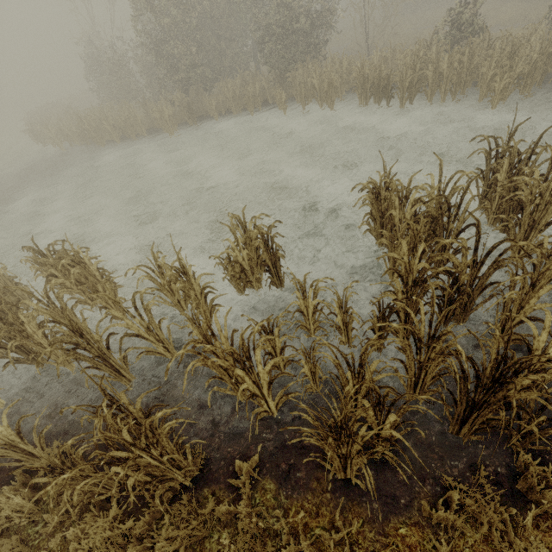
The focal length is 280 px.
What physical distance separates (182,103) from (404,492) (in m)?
20.4

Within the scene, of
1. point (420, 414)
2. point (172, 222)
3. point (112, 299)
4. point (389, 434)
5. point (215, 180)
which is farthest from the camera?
point (215, 180)

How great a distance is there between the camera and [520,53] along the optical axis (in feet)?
31.5

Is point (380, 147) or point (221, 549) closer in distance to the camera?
point (221, 549)

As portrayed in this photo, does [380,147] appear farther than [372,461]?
Yes

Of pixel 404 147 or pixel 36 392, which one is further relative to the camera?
pixel 404 147

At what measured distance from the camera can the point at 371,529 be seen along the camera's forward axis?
298 cm

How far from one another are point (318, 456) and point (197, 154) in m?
14.0

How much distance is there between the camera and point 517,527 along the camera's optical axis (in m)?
2.76

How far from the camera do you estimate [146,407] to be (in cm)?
460

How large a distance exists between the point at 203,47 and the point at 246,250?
17.6 meters

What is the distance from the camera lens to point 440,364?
9.53ft

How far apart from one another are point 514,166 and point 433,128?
611cm

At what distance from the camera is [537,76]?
32.4ft

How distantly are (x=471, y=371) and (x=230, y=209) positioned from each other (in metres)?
7.57

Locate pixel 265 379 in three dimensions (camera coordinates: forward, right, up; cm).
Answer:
(333, -13, -125)

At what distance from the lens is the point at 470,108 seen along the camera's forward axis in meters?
10.5

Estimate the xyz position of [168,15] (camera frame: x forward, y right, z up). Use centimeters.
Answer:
(1530, -595, 1442)

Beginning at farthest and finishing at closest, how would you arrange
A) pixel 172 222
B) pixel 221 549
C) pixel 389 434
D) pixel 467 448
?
pixel 172 222 > pixel 467 448 > pixel 221 549 > pixel 389 434

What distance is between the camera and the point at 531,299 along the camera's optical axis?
3.26m

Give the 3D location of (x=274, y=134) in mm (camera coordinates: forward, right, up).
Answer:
(13461, -63, 6920)

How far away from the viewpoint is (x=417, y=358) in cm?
317

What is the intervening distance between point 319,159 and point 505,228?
6781 millimetres
